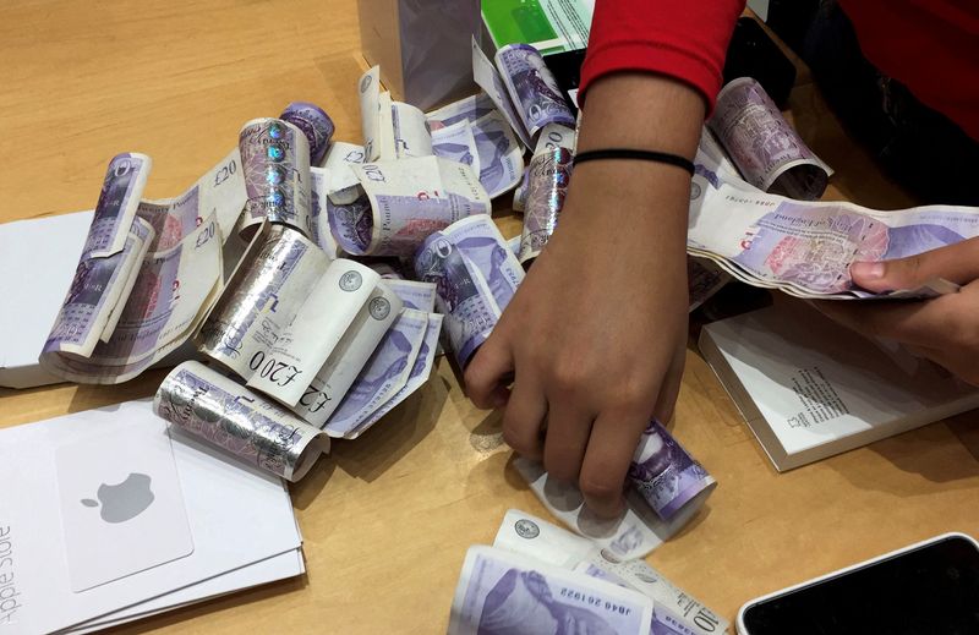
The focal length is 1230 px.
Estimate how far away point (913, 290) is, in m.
0.531
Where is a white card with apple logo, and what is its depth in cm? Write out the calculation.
Location: (120, 507)
Endpoints: (116, 579), (124, 432)
Size in the image = √((124 − 116)² + (579 − 432)²) = 147 px
Real size ≈ 6.4 cm
Distance = focal length × real size / size in the image = 1230 × 6.4 / 147 = 53.6 cm
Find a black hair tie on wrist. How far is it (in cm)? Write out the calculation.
Location: (636, 157)
Endpoints: (578, 153), (692, 162)
Size in the image = √((692 − 578)² + (162 − 153)²) = 114 px
Real size ≈ 5.0 cm
Distance = focal length × real size / size in the image = 1230 × 5.0 / 114 = 53.9 cm
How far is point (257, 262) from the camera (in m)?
0.571
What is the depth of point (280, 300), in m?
0.569
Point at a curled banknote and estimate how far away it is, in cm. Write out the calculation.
Location: (142, 273)
Endpoints: (74, 381), (235, 151)
Size in the image = √((235 − 74)² + (381 − 151)²) = 281 px
Real size ≈ 13.2 cm
Distance = focal length × real size / size in the image = 1230 × 13.2 / 281 = 57.8 cm
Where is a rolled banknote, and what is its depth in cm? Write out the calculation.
Location: (596, 527)
Endpoints: (513, 464), (670, 537)
Size in the image = √((670 − 513)² + (537 − 464)²) = 173 px
Real size ≈ 7.7 cm
Distance = focal length × real size / size in the image = 1230 × 7.7 / 173 = 54.7 cm
